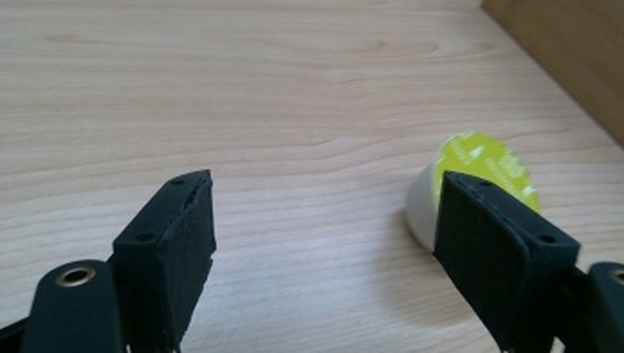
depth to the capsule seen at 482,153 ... 15.6 cm
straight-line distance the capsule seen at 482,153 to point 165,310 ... 13.1 cm
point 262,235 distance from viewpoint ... 16.4 cm
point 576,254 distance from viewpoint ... 6.9 cm
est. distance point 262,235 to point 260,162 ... 4.0 cm
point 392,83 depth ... 25.2 cm
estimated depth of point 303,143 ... 20.3 cm
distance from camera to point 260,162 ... 18.9 cm
